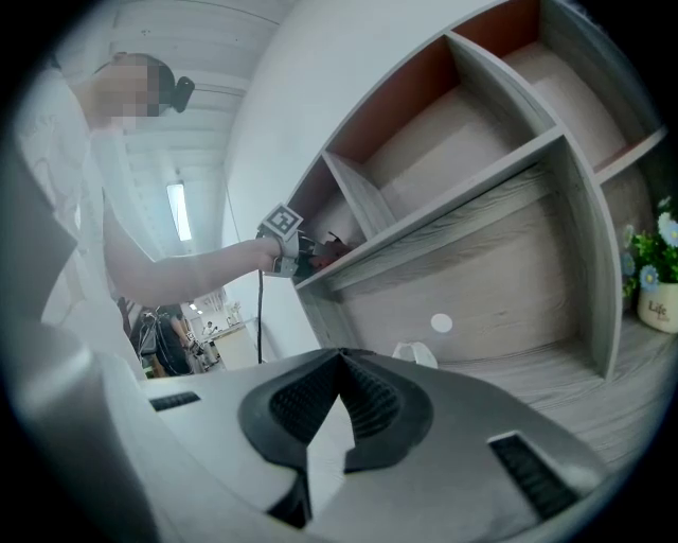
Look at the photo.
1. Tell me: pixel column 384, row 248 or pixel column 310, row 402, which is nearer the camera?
pixel column 310, row 402
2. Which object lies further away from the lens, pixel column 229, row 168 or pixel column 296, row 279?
pixel column 229, row 168
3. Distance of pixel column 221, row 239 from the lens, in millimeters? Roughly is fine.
approx. 2161 millimetres
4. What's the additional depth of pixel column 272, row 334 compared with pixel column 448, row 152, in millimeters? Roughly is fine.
approx. 1088 millimetres
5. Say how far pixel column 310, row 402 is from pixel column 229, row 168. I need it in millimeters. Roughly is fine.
approx. 2070 millimetres
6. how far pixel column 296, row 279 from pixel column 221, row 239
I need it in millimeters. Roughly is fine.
approx. 2423 millimetres
